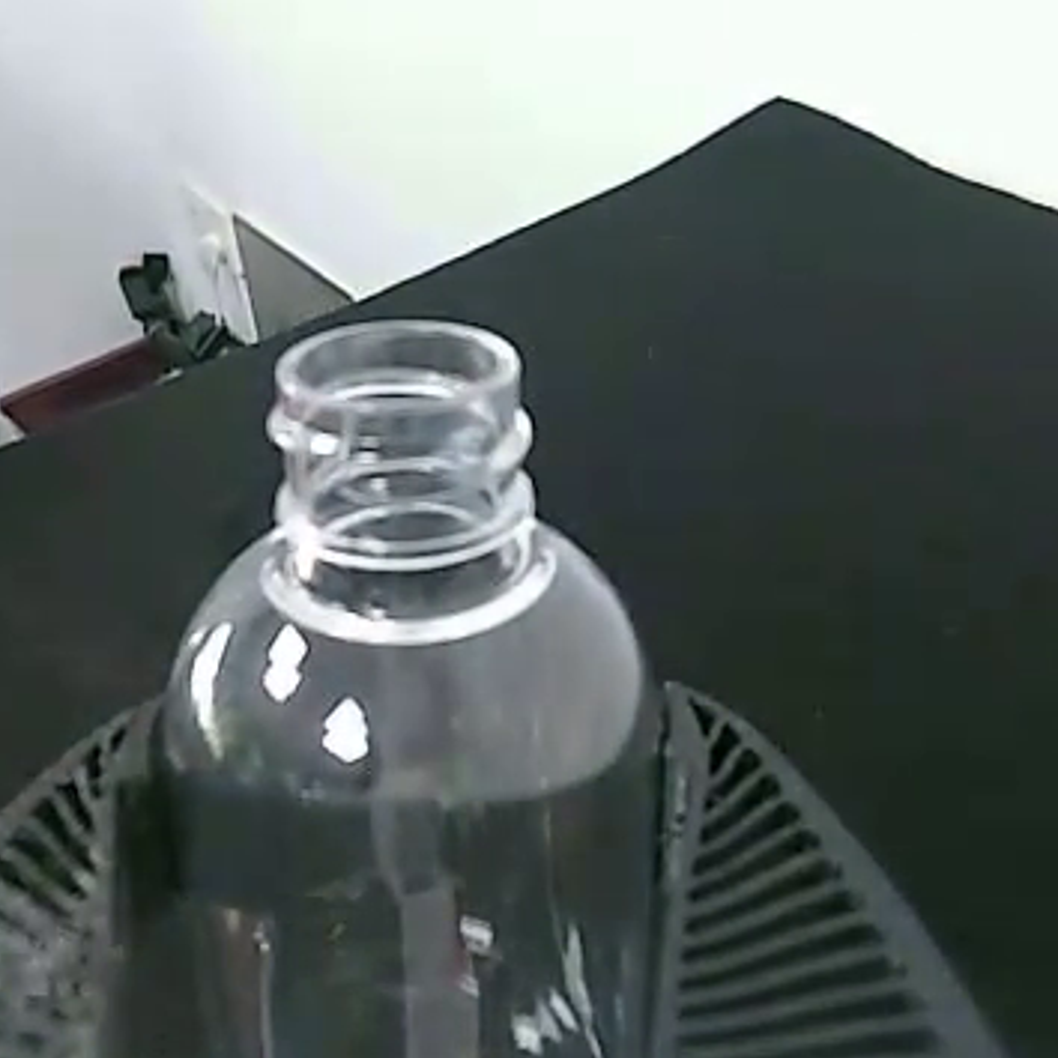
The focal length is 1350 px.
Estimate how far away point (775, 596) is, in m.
0.344
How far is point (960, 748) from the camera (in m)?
0.298
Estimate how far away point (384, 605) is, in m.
0.116
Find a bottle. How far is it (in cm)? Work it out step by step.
Location: (404, 736)
Endpoints: (168, 777), (656, 777)
Apparent span = 656 - 168 = 488 px
True span: about 4.4 cm
Depth = focal length * true span / apparent span = 1350 * 4.4 / 488 = 12.2 cm
